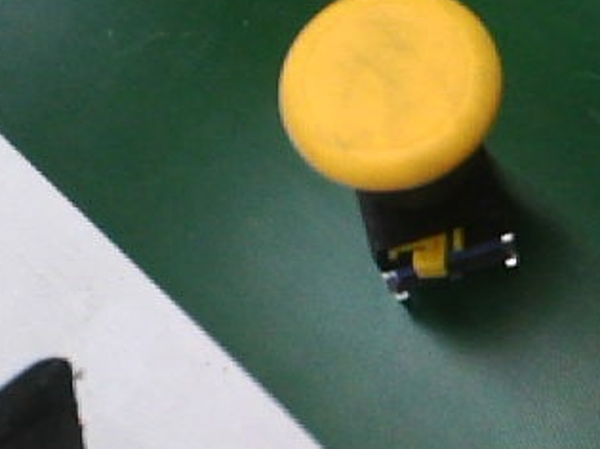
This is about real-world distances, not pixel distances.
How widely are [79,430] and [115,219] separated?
12.6cm

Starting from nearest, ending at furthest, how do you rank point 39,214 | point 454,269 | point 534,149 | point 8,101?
point 454,269, point 534,149, point 8,101, point 39,214

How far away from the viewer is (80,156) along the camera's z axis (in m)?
0.25

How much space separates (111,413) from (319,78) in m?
0.18

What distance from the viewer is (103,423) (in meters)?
0.30

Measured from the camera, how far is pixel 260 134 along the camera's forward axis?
0.24 meters

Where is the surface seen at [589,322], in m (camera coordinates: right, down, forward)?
(0.063, 0.021, 0.200)

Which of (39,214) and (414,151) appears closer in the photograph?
(414,151)

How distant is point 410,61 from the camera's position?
0.15 metres

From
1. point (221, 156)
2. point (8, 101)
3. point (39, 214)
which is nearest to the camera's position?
point (221, 156)

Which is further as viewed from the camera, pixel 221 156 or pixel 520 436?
pixel 221 156

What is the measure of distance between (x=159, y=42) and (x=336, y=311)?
0.302 ft

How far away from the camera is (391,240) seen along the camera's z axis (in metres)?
0.20

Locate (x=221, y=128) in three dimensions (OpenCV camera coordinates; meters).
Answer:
(-0.020, -0.025, 0.242)

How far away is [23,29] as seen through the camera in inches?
10.60

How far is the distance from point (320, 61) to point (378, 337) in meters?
0.08

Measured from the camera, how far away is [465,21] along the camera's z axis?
151 millimetres

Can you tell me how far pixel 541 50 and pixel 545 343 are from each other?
0.07 meters

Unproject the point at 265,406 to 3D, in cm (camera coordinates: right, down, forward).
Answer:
(-1.0, 5.4, 28.6)

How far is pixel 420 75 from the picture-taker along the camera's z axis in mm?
148

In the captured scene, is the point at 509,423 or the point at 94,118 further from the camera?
the point at 94,118

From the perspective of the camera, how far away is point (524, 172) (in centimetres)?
21.6

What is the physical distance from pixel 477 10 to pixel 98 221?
0.11m
